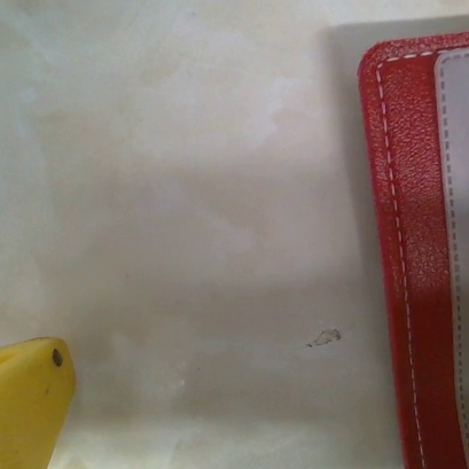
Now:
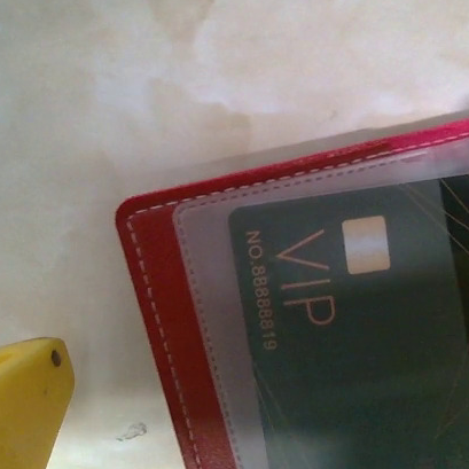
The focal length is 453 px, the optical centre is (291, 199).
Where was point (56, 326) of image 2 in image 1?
[254, 213]
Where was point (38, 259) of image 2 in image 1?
[242, 137]
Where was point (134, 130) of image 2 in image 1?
out of view
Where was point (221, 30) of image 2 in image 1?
out of view
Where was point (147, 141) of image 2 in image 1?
[376, 11]
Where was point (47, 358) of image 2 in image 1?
on the gripper
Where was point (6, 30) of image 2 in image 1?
out of view
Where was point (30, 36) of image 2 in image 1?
out of view
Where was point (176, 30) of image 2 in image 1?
out of view
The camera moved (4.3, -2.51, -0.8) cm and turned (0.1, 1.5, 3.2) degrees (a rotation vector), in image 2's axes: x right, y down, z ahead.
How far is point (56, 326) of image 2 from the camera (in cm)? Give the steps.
Same point in image 1: (254, 213)
Lens distortion: small
With the camera's turn undone = (254, 213) rotated by (-0.1, -1.5, -3.2) degrees = (243, 216)
Shift in x = 243 - 56 = 187 px
Pixels from centre = 243 - 291 = -48 px
Depth = (focal length × move right - pixels from centre × move ahead) / shift = (453 × 4.3 - (-48) × (-0.8)) / 187 = (1947.9 - 38.4) / 187 = 1909.5 / 187 = 10.2 cm
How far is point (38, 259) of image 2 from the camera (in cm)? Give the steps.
Same point in image 1: (242, 137)
Lens distortion: small
With the camera's turn undone = (242, 137) rotated by (-0.1, -1.5, -3.2) degrees = (227, 141)
Shift in x = 227 - 38 = 189 px
Pixels from centre = 227 - 291 = -64 px
Depth = (focal length × move right - pixels from centre × move ahead) / shift = (453 × 4.3 - (-64) × (-0.8)) / 189 = (1947.9 - 51.2) / 189 = 1896.7 / 189 = 10.0 cm
